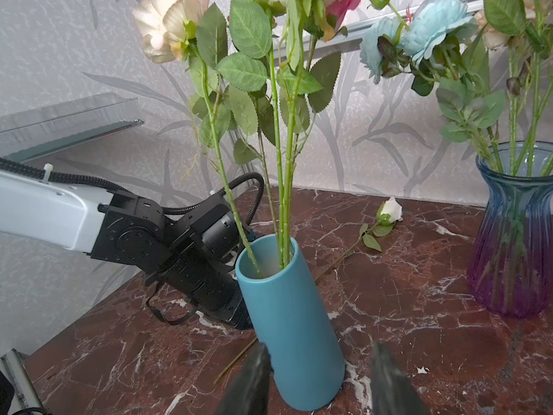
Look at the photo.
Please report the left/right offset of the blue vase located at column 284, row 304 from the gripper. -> Left 2.9 centimeters.
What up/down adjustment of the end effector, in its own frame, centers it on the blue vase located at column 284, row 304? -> Down 12.4 centimeters.
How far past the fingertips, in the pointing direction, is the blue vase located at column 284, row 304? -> 14.0 centimeters.
